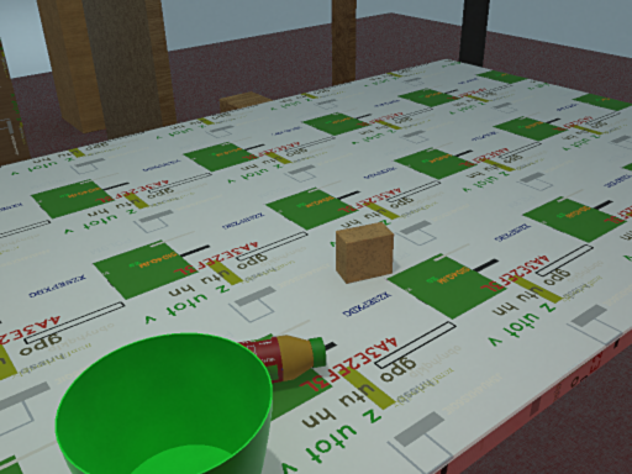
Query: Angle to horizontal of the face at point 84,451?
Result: 79 deg
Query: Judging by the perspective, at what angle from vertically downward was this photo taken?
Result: 61 deg
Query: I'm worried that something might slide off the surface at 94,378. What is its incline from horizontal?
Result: 85 deg
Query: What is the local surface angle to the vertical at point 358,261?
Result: 0 deg
